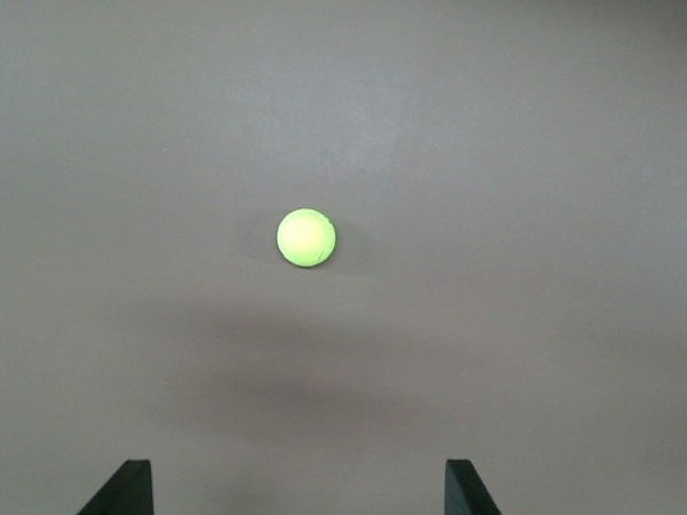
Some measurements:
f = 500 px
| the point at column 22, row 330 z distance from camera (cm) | 60.4 |
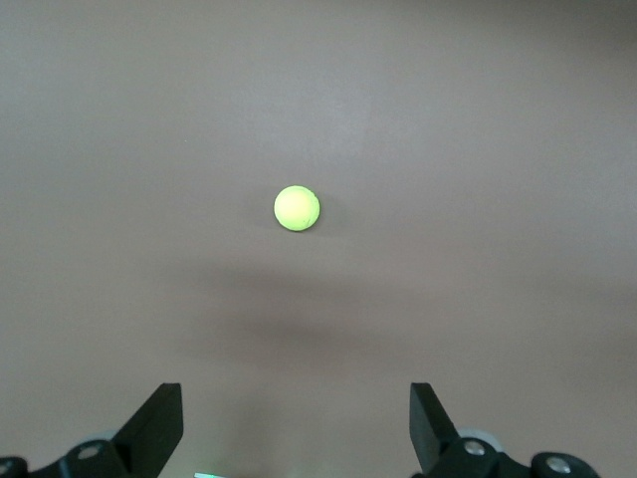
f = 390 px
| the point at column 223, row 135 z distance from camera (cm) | 58.0 |
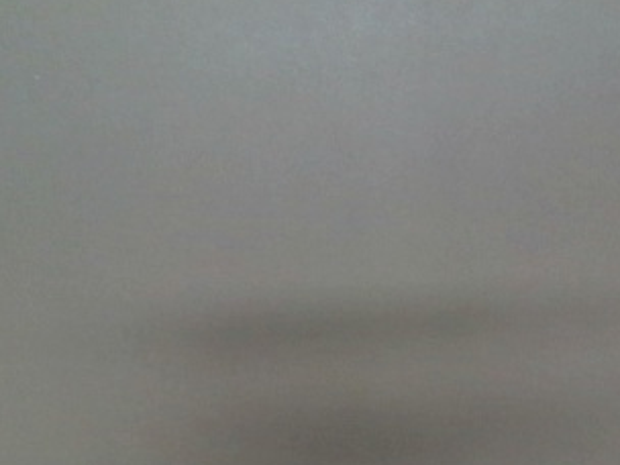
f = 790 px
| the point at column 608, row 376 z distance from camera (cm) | 55.6 |
